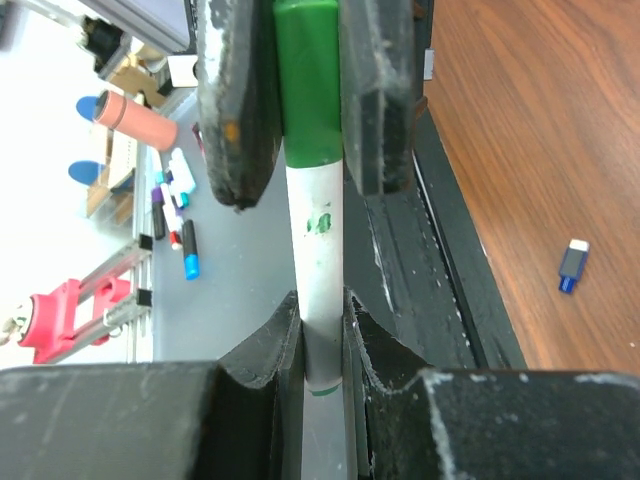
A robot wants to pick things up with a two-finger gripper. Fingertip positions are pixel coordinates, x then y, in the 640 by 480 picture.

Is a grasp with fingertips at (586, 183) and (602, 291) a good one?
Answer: No

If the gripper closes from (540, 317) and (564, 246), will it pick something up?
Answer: No

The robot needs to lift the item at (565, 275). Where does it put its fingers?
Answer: [[547, 261], [600, 275]]

